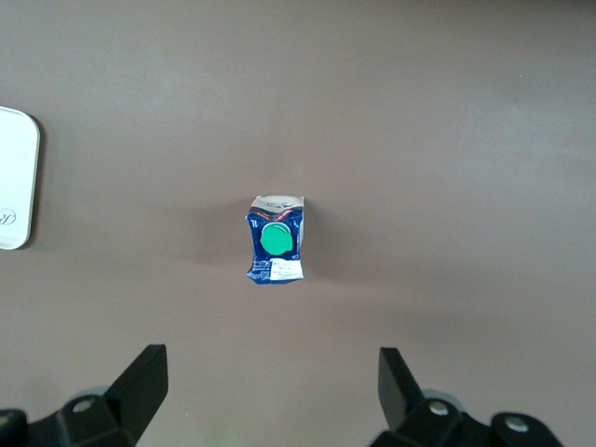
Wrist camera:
Query: Quick one: depth of pixel x=159, y=151?
A. 21.8 inches
B. 46.9 inches
C. 100.9 inches
Result: A
Query: Quick one: depth of pixel x=472, y=217?
A. 22.5 inches
B. 86.1 inches
C. 11.5 inches
D. 44.0 inches
Result: A
Query: Quick one: depth of pixel x=73, y=25?
A. 20.6 inches
B. 9.8 inches
C. 43.0 inches
Result: A
Query: Quick one: depth of pixel x=440, y=342?
A. 23.9 inches
B. 6.0 inches
C. 12.0 inches
D. 3.0 inches
Result: A
